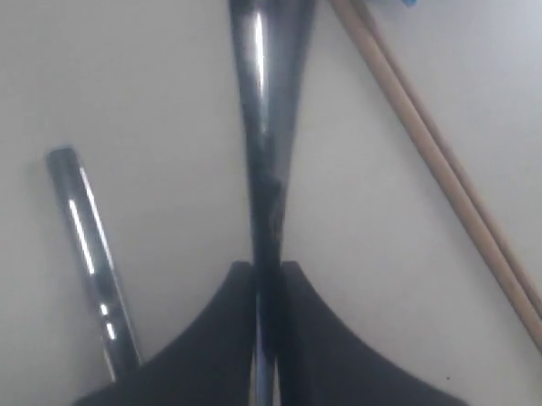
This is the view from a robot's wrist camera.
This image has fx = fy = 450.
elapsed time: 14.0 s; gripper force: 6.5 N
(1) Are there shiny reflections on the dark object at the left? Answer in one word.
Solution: Yes
(2) The chopsticks at (453, 176) or the spot at (89, 245): which one is nearer the camera? Tell me briefly.
Solution: Closer: the spot at (89, 245)
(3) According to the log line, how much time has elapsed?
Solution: 14.0 s
(4) How far back from the lens is the spot at pixel (540, 204)? Tell me briefly.
Solution: 204 mm, roughly.
(5) The chopsticks at (453, 176) and the spot at pixel (497, 335): distance? Answer in a sentence.
Solution: It's about 66 mm.
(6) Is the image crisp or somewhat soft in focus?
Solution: Somewhat soft and blurry
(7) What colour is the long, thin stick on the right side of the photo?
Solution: It is a pinkish light brown.
